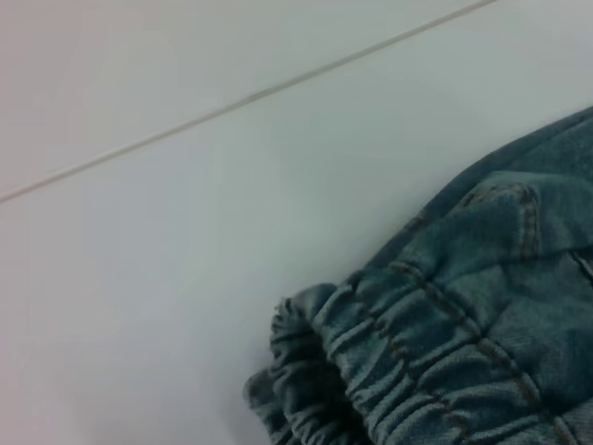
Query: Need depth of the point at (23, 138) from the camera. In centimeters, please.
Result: 32.7
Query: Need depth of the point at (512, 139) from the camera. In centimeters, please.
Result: 31.2
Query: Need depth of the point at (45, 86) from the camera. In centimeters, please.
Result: 34.8
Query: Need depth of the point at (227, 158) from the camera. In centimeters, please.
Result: 31.4
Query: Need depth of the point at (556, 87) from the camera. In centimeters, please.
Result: 33.4
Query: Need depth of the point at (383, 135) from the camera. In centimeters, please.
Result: 31.9
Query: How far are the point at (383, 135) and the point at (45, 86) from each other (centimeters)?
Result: 16.2
